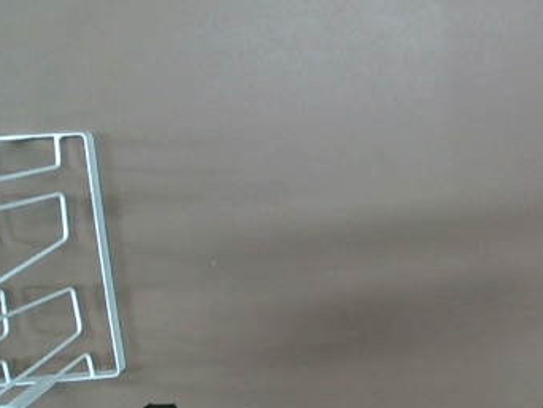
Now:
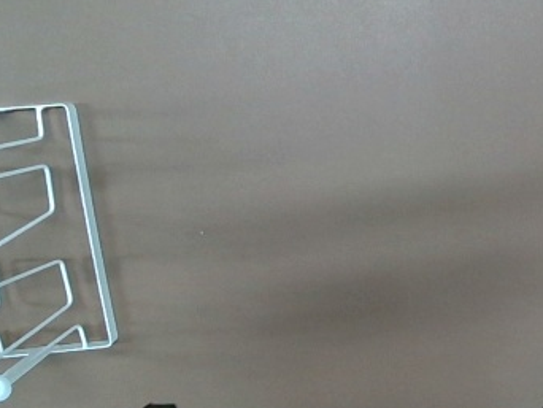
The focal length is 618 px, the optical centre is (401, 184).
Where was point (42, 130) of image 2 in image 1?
[59, 159]
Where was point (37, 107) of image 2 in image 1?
[55, 135]
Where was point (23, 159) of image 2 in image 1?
[38, 187]
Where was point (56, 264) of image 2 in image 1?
[67, 292]
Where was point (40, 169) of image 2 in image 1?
[55, 197]
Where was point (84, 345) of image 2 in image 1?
[92, 374]
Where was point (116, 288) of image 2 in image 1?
[126, 317]
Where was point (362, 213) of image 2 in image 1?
[374, 246]
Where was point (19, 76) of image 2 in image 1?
[39, 106]
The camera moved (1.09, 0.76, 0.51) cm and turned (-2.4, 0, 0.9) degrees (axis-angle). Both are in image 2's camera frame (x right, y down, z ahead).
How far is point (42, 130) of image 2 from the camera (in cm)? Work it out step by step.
In image 1: (59, 159)
Lens distortion: small
With the camera's turn undone = (59, 159) rotated by (2.4, 0, -0.9) degrees = (58, 138)
Disparity in x = 58 - 42 = 16 px
Pixels from centre = 58 - 401 = -343 px
Depth = (focal length · move right - pixels from centre · move ahead) / disparity = (618 · 1.09 - (-343) · 0.51) / 16 = (673.62 - (-174.93)) / 16 = 848.55 / 16 = 53.0 cm
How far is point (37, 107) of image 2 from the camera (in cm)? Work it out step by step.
In image 1: (55, 135)
Lens distortion: small
With the camera's turn undone = (55, 135) rotated by (2.4, 0, -0.9) degrees = (53, 114)
Disparity in x = 53 - 37 = 16 px
Pixels from centre = 53 - 401 = -348 px
Depth = (focal length · move right - pixels from centre · move ahead) / disparity = (618 · 1.09 - (-348) · 0.51) / 16 = (673.62 - (-177.48)) / 16 = 851.1 / 16 = 53.2 cm
